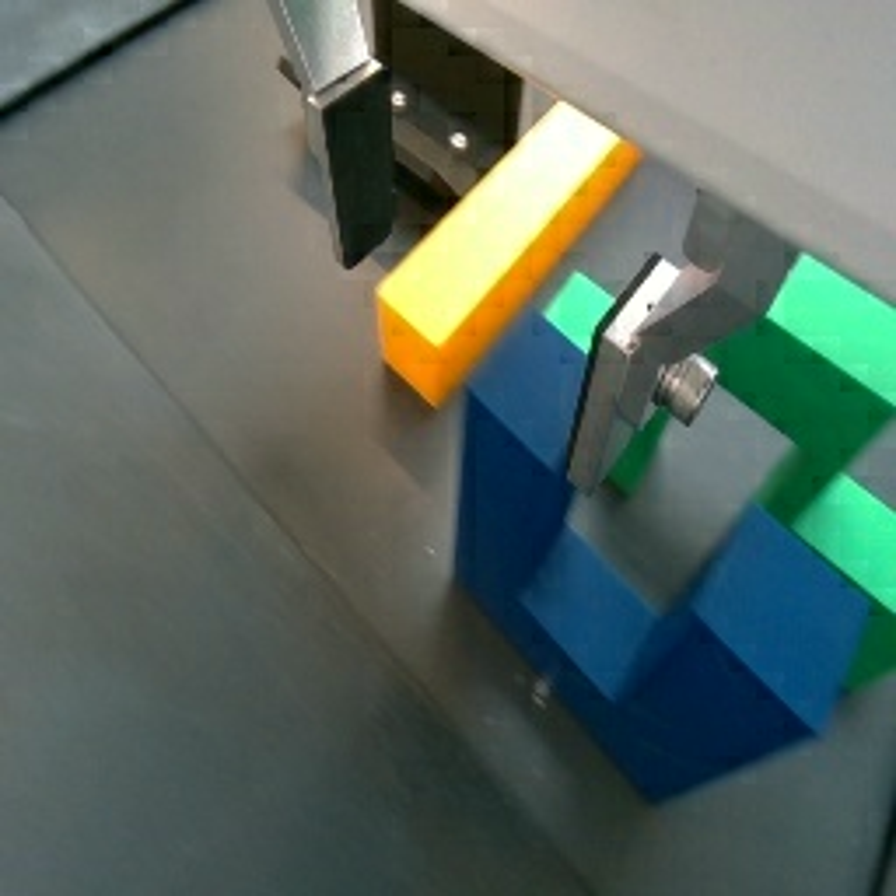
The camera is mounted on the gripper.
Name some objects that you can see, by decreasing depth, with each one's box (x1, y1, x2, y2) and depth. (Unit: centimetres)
1. yellow rectangular block: [378, 102, 640, 406], 24.3 cm
2. green block: [546, 256, 896, 686], 15.7 cm
3. blue U-shaped block: [455, 312, 868, 802], 11.9 cm

